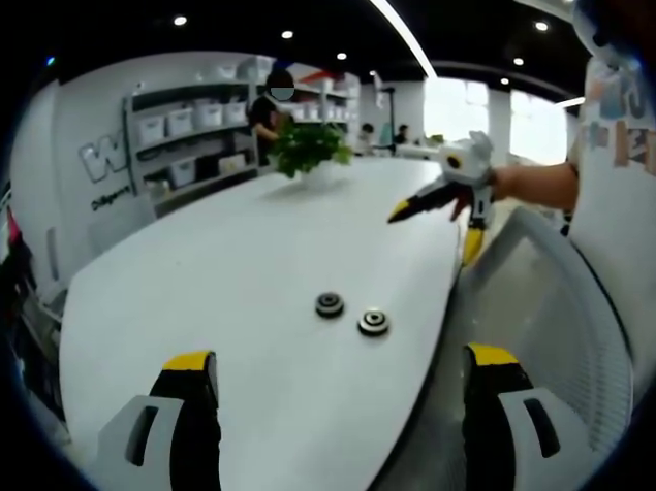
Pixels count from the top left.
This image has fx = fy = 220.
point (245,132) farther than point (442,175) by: 2.22 metres.
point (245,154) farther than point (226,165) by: 0.45 metres.
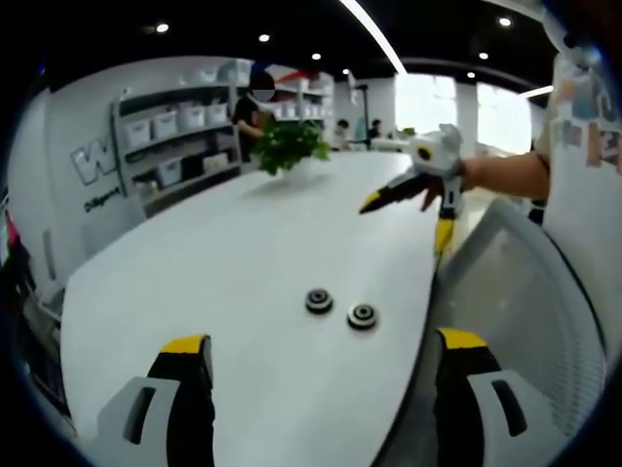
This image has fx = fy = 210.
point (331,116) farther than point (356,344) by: 3.81 metres.
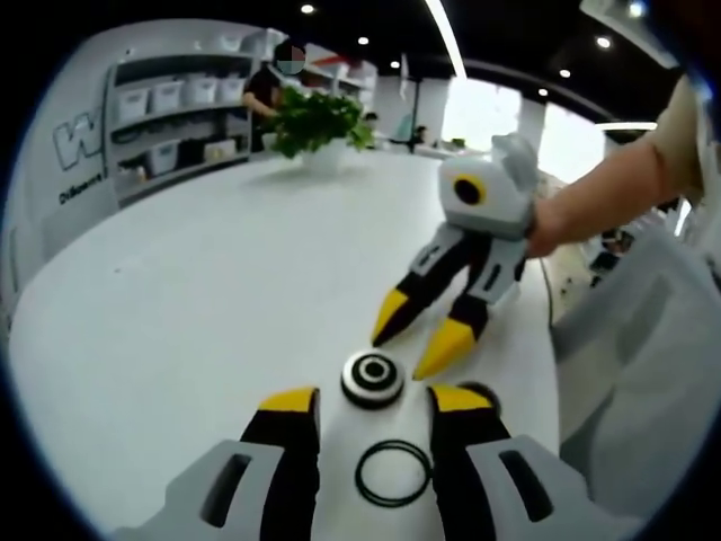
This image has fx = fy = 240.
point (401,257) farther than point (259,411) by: 0.24 metres.
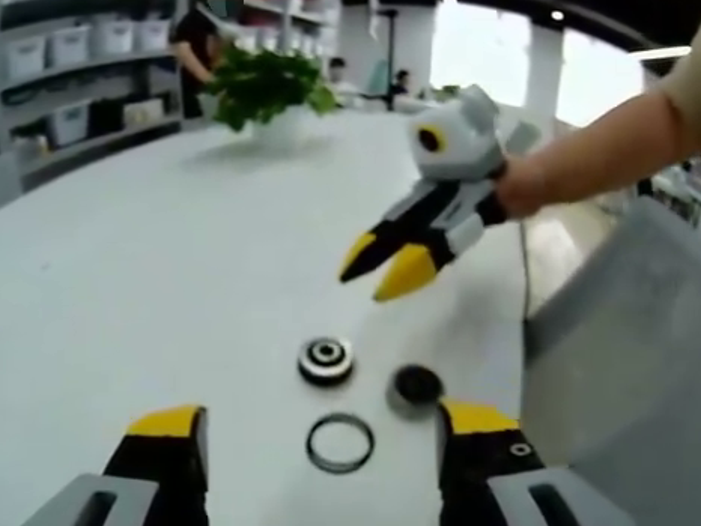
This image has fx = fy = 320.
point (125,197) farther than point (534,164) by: 0.26 metres.
